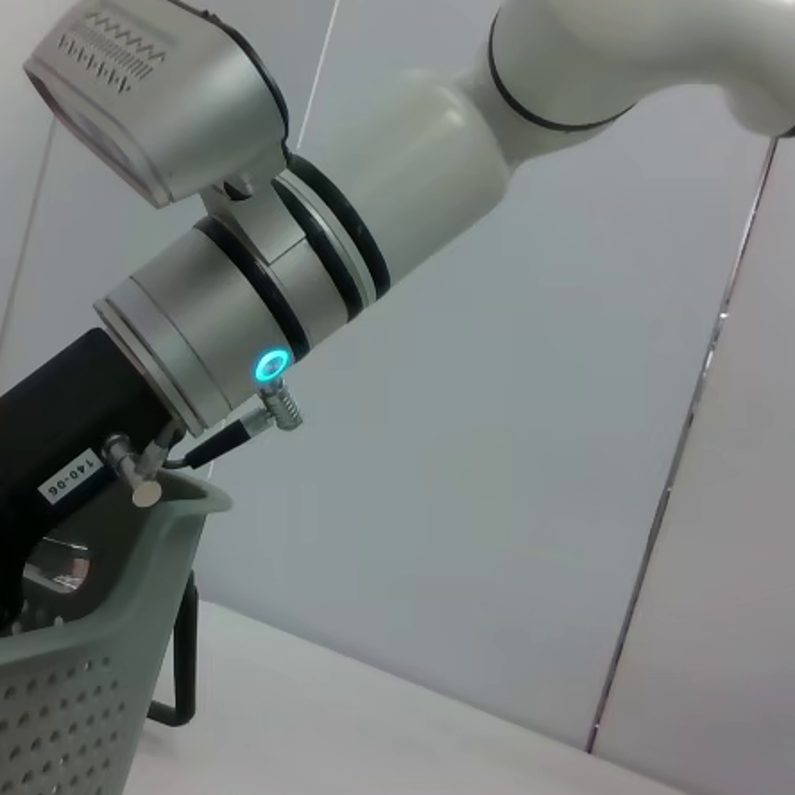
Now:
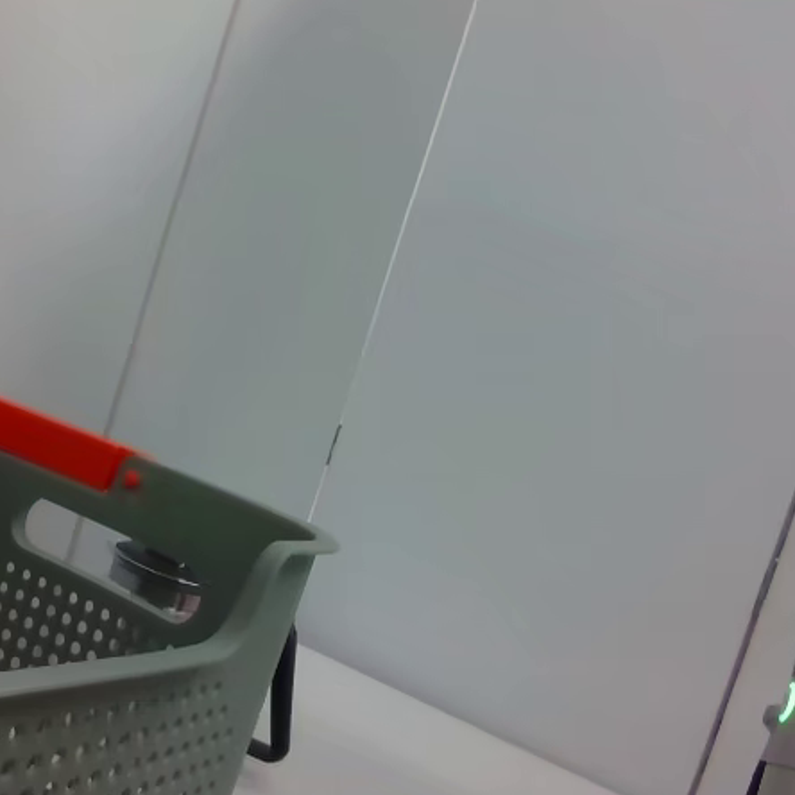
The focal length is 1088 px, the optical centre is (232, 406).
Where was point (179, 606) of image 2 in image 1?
[71, 572]
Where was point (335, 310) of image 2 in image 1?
hidden
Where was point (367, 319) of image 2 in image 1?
hidden
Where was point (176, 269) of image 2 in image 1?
[55, 219]
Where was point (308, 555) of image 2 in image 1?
[199, 515]
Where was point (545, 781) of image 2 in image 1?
[452, 722]
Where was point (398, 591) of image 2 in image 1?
[302, 542]
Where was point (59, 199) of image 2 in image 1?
out of view
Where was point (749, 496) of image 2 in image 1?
[640, 430]
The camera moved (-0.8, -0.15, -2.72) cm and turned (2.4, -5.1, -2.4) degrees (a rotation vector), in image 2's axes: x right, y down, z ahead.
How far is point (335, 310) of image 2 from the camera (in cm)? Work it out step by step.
In image 1: hidden, so can't triangulate
Estimated depth ~ 98.0 cm
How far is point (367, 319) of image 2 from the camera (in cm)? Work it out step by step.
In image 1: hidden, so can't triangulate
Estimated depth ~ 104.8 cm
